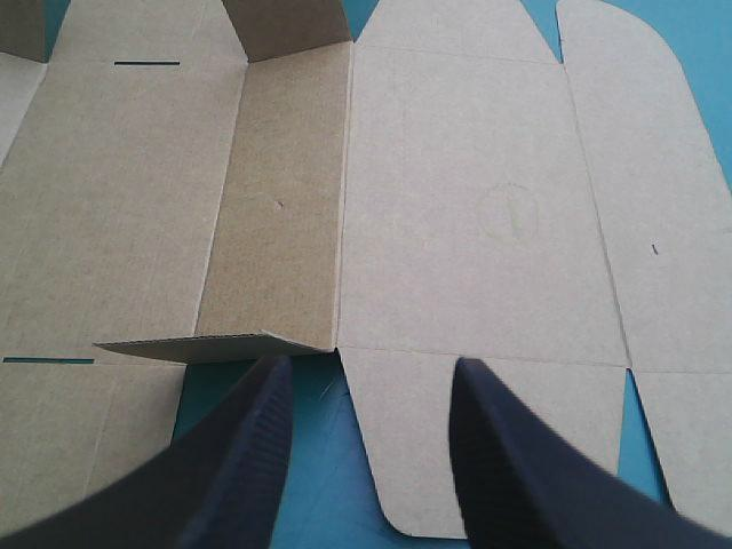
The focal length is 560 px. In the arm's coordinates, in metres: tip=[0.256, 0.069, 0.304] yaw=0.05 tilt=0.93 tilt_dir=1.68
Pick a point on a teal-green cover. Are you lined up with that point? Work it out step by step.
Teal-green cover: pixel (325, 456)
Where the gripper would land, going straight down: (393, 526)
Offset right in the image ≈ -0.039 m
Offset up in the image ≈ 0.036 m
Image right, in the arm's axes = (cos(yaw), sin(yaw)) = (cos(0.05), sin(0.05)) = (0.999, 0.050)
Image up, in the arm's axes = (-sin(yaw), cos(yaw)) = (-0.050, 0.999)
Move = offset right × image right + offset up × image up = -0.039 × (0.999, 0.050) + 0.036 × (-0.050, 0.999) = (-0.041, 0.034) m
Goal = tip + move = (0.256, 0.069) + (-0.041, 0.034) = (0.215, 0.103) m
Length of the move = √((-0.041)² + 0.034²) = 0.053 m
Lined up (within 0.02 m)? 0.053 ≥ 0.02, so no
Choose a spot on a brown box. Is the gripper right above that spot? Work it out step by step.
Brown box: pixel (459, 230)
Where the gripper would land, going straight down: (393, 526)
Offset right in the image ≈ 0.051 m
Offset up in the image ≈ 0.193 m
Image right, in the arm's axes = (cos(yaw), sin(yaw)) = (cos(0.05), sin(0.05)) = (0.999, 0.050)
Image up, in the arm's axes = (-sin(yaw), cos(yaw)) = (-0.050, 0.999)
Move = offset right × image right + offset up × image up = 0.051 × (0.999, 0.050) + 0.193 × (-0.050, 0.999) = (0.041, 0.195) m
Goal = tip + move = (0.256, 0.069) + (0.041, 0.195) = (0.297, 0.264) m
Length of the move = √(0.041² + 0.195²) = 0.199 m
Lined up (within 0.02 m)? 0.199 ≥ 0.02, so no
